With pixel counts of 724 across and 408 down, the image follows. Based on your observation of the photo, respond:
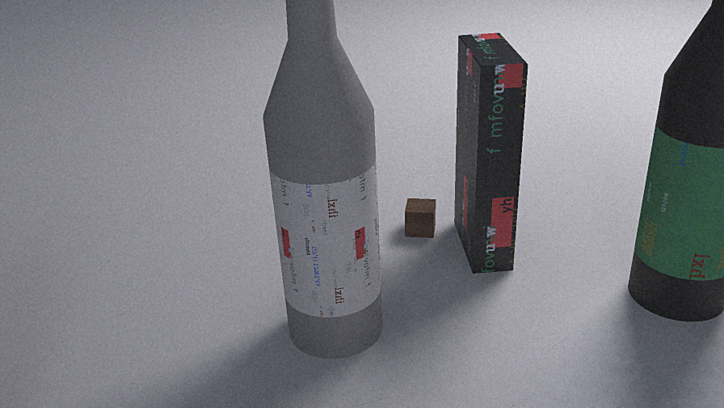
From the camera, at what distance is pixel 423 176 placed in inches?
31.07

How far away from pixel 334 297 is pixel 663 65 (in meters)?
0.829

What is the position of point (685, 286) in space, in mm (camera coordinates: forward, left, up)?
(531, -250, -64)

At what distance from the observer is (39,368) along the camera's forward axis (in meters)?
0.532

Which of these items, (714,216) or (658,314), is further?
(658,314)

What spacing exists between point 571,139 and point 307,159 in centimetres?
51.3

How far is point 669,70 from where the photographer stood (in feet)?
1.623

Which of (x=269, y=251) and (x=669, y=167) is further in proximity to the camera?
(x=269, y=251)

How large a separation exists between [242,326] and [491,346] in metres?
0.201

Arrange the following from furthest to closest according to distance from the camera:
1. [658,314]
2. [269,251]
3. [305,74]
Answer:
[269,251] > [658,314] > [305,74]

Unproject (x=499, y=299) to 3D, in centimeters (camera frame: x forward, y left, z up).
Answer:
(58.2, -11.7, -8.0)

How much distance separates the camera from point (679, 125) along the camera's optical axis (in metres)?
0.485

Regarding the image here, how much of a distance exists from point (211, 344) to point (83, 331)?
4.45 inches

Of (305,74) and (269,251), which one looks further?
(269,251)

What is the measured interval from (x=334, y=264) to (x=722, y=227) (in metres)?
0.285

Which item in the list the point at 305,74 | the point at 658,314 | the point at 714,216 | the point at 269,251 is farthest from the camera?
the point at 269,251

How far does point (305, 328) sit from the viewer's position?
20.48 inches

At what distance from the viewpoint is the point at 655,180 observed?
519mm

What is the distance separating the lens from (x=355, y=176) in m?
0.461

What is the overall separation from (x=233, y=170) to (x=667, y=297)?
0.501m

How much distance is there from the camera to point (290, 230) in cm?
48.1

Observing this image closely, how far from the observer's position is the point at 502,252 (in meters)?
0.607

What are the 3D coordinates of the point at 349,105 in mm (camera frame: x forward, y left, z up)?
(443, 8, 63)
